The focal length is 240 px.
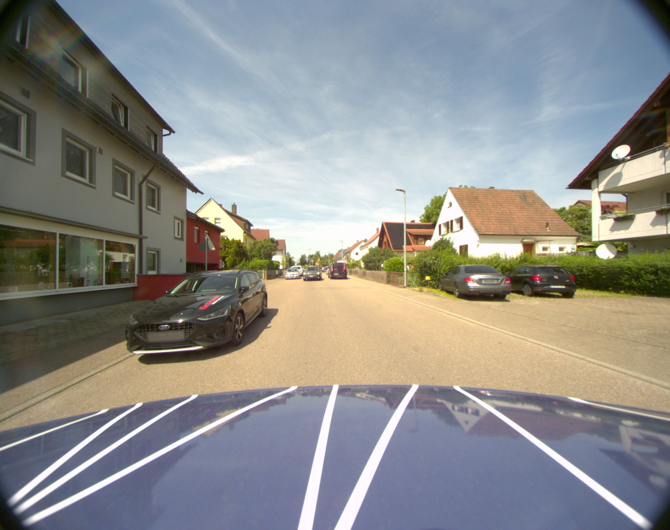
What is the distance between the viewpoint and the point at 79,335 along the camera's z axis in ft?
18.9

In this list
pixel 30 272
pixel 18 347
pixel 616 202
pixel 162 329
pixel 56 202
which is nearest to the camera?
pixel 162 329

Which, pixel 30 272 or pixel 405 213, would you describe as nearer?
pixel 30 272

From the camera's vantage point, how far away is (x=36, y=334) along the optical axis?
18.3 ft

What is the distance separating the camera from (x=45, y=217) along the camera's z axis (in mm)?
6724

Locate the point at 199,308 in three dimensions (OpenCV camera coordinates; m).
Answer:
(-2.60, 0.77, 4.48)

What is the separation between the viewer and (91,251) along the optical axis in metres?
8.23

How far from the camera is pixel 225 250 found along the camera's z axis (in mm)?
26515

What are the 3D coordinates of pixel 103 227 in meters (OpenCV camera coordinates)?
(-8.60, -1.48, 8.67)

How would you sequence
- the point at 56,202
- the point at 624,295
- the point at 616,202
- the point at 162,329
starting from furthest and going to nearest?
the point at 616,202
the point at 624,295
the point at 56,202
the point at 162,329

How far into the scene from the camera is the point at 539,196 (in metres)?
23.8

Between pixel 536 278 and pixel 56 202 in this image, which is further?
pixel 536 278

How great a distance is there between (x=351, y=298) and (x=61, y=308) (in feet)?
34.0

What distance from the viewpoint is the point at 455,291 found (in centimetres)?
1055

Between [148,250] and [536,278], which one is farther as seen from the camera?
[148,250]

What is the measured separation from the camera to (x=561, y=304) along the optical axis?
30.4 ft

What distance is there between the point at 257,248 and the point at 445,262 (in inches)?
980

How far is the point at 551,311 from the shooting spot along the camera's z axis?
7.97 meters

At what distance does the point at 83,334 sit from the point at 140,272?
556cm

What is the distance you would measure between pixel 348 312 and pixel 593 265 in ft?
46.1

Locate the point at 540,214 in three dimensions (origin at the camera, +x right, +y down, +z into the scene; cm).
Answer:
(1895, -488, 2183)

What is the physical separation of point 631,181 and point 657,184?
130 cm

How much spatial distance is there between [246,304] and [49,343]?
14.1ft
